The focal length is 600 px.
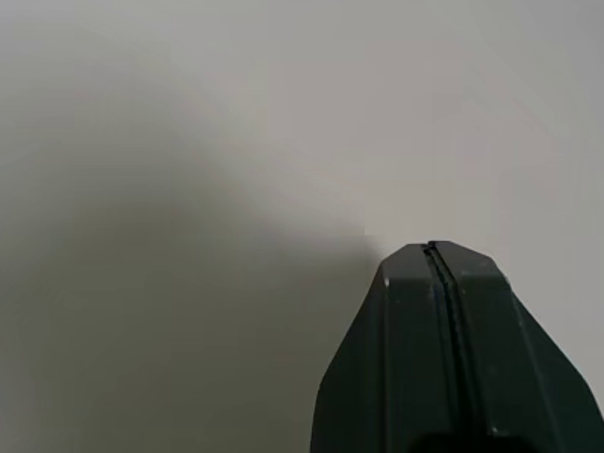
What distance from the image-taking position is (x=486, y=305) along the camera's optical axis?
0.068 metres

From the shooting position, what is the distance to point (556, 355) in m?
0.064

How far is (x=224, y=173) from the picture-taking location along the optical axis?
12.7cm

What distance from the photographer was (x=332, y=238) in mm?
125

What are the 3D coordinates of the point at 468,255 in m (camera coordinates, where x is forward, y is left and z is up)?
(0.080, -0.023, -0.004)

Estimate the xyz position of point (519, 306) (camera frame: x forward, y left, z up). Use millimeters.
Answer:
(69, -26, -10)

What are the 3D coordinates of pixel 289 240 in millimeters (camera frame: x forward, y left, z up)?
(122, 2, -3)

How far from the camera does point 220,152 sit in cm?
13.0

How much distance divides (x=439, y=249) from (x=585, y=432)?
3.3 cm

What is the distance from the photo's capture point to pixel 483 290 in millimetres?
70

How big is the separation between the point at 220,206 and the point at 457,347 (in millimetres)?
68

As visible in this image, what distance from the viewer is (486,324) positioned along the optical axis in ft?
0.215

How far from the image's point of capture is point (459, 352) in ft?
0.211

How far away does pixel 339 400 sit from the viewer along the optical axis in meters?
0.063
